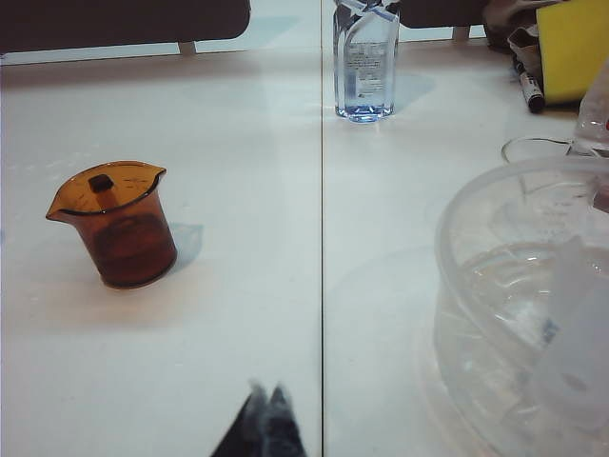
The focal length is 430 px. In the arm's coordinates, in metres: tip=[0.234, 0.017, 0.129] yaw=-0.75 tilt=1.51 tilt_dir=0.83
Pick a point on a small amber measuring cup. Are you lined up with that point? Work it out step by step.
Small amber measuring cup: at (120, 228)
Going straight down, the gripper lands: below the image
Error right in the image ≈ -0.108 m
Error up in the image ≈ 0.147 m
Image right, in the arm's axes = (cos(yaw), sin(yaw)) = (cos(-0.75), sin(-0.75)) = (0.732, -0.682)
Image up, in the arm's axes = (-sin(yaw), cos(yaw)) = (0.682, 0.732)
Move = error right * image right + error up * image up = -0.108 * (0.732, -0.682) + 0.147 * (0.682, 0.732) = (0.021, 0.181) m
New position = tip + move = (0.234, 0.017) + (0.021, 0.181) = (0.255, 0.198) m
Length of the move = sqrt(0.021^2 + 0.181^2) = 0.182 m
Lined up (within 0.02 m)? 0.182 >= 0.02, so no
